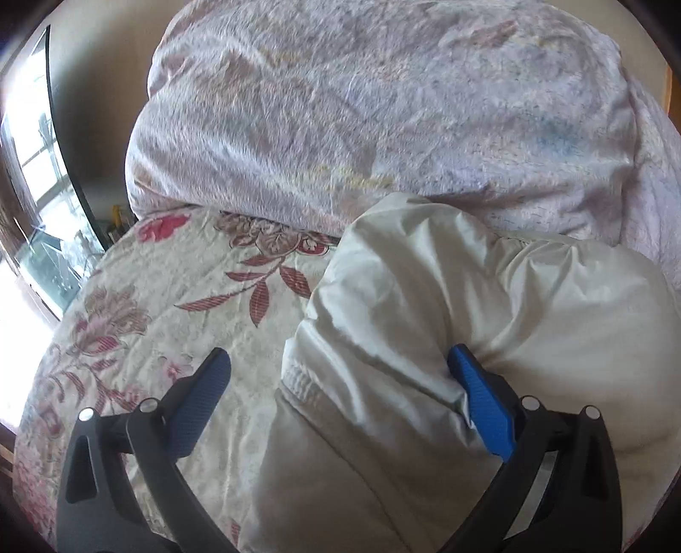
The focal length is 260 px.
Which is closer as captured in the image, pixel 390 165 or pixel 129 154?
pixel 390 165

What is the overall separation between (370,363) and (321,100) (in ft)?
0.68

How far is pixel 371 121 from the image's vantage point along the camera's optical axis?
7.29 inches

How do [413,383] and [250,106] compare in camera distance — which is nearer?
[413,383]

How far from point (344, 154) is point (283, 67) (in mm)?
115

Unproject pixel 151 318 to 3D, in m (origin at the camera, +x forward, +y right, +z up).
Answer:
(0.169, -0.150, -0.032)

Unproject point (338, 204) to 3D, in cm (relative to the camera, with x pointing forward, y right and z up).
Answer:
(20.1, -0.1, 5.8)

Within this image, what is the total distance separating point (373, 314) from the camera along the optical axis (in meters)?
0.10

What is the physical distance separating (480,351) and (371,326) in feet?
0.17

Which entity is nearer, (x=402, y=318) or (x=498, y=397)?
(x=498, y=397)

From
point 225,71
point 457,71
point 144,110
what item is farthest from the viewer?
point 144,110

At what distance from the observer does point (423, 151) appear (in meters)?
0.18

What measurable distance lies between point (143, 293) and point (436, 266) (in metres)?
0.23

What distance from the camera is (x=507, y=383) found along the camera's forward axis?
7.5cm

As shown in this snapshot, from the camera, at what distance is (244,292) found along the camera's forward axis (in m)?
0.19

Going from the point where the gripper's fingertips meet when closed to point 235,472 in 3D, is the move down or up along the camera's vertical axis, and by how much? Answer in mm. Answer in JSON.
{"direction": "down", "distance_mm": 75}

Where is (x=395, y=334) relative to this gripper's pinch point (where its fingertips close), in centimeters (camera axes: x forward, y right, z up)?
(-3.1, 2.2, 1.3)

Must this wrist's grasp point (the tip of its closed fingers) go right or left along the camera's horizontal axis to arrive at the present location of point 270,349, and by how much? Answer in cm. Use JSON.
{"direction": "left", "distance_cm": 4.4}

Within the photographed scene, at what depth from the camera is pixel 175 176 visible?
21.6 centimetres

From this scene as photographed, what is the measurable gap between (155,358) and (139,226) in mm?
191

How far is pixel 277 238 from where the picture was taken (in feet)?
0.76

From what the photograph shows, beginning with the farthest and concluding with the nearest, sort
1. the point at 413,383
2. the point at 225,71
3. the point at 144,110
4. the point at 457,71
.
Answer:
the point at 144,110 → the point at 225,71 → the point at 457,71 → the point at 413,383

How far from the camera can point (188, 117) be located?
194 mm

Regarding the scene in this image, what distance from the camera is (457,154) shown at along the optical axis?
0.18m

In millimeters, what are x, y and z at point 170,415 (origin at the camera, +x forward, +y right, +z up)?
(61, -53, -43)

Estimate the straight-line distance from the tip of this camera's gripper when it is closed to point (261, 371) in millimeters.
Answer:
58

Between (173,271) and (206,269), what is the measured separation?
0.117 feet
